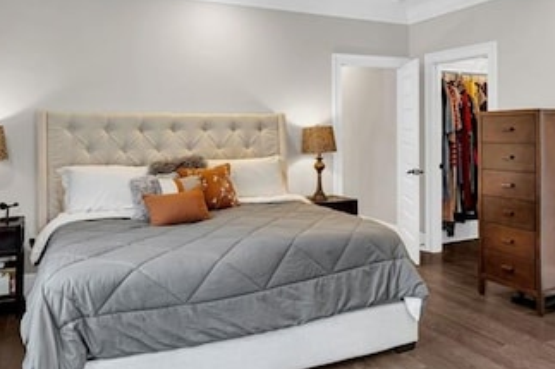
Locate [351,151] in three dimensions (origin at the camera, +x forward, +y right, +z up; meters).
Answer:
(6.26, 0.89, 0.40)

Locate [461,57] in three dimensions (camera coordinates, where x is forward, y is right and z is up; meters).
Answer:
(4.81, 1.74, 1.20)

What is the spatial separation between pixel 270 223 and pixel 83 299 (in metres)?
1.18

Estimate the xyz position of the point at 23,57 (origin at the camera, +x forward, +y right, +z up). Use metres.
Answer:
(4.09, -1.93, 0.98)

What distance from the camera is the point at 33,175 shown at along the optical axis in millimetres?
4179

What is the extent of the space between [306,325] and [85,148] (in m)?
2.36

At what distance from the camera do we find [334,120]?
522 centimetres

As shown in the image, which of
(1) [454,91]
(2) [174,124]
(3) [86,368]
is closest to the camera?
(3) [86,368]

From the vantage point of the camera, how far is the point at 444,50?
501 centimetres

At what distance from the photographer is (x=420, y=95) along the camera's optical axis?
5354 millimetres

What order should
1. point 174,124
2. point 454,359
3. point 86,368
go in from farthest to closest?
point 174,124
point 454,359
point 86,368

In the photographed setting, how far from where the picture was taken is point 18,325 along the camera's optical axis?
12.4 feet

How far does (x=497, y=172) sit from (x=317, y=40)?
7.17 feet

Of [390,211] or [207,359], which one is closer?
[207,359]

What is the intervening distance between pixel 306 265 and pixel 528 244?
5.98ft

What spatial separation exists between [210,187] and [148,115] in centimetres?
98

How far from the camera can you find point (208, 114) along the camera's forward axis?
4693 mm

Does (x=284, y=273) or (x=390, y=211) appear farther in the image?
(x=390, y=211)

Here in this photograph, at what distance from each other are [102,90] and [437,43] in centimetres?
318

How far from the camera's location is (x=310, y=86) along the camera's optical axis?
511 centimetres

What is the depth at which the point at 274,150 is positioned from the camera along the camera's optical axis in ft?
16.1

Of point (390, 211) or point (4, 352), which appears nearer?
point (4, 352)

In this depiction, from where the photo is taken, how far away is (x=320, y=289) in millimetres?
2910
